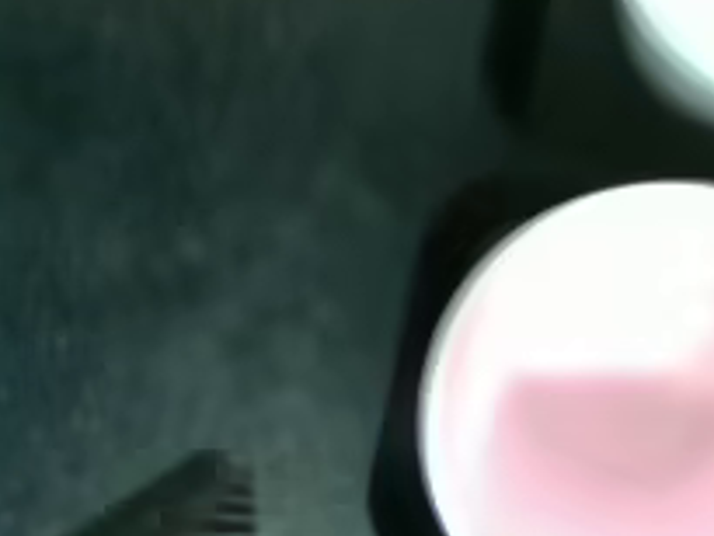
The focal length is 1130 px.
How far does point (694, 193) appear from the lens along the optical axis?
0.183m

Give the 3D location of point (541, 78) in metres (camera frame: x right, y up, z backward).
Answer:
(0.047, 0.048, -0.277)

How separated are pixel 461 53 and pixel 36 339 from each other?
0.411ft

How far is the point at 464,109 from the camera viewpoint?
280 millimetres

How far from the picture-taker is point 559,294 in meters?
0.190

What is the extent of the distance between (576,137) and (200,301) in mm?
101

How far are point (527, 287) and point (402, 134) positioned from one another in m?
0.101

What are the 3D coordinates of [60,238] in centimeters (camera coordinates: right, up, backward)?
(-7.1, 0.8, -29.2)

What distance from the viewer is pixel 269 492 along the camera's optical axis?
276 mm

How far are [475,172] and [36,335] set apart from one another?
114mm

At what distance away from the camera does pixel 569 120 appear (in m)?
0.274

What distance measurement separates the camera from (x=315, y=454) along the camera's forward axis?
275 millimetres

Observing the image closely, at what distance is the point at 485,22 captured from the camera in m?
0.280

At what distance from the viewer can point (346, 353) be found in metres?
0.278

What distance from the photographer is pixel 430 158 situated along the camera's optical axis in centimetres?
28.0

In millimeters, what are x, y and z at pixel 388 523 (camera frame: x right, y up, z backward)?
(9, -59, -270)

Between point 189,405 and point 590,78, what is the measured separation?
0.126 m
